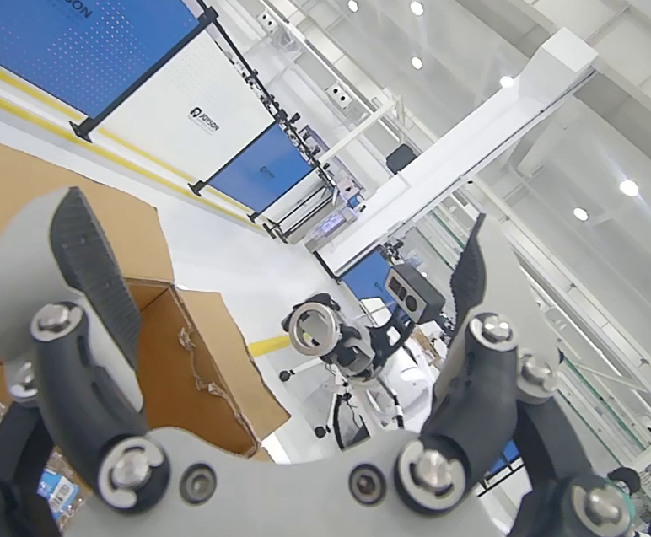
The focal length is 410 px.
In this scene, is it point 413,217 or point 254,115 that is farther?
point 413,217

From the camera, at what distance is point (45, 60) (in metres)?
1.838

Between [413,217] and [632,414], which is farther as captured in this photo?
[632,414]

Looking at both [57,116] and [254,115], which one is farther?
[254,115]

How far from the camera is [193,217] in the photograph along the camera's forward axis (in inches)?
132.68

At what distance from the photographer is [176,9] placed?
204.7 centimetres

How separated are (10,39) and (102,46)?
1.512 feet

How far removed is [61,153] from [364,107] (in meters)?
8.591

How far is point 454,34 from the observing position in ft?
26.999

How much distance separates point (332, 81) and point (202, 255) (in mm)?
8247

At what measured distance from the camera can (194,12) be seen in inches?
84.13

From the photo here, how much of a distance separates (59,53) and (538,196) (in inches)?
407.65

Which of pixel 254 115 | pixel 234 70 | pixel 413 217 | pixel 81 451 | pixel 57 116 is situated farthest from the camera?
pixel 413 217

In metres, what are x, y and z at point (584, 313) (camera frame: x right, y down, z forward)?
(5.758, 0.975, 9.651)

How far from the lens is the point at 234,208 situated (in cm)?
442.6

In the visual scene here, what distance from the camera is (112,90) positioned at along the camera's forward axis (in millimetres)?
2256

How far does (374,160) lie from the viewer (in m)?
9.616

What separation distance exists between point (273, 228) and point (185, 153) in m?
2.420

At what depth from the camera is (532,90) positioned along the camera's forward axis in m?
7.053

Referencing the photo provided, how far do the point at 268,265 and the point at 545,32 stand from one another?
267.19 inches

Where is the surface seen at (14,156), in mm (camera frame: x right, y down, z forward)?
(-301, -105, 344)

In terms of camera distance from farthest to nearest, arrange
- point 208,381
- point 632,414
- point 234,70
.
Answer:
point 632,414 → point 234,70 → point 208,381

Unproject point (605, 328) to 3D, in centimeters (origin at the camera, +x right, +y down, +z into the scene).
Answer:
(611.7, 129.5, 950.9)
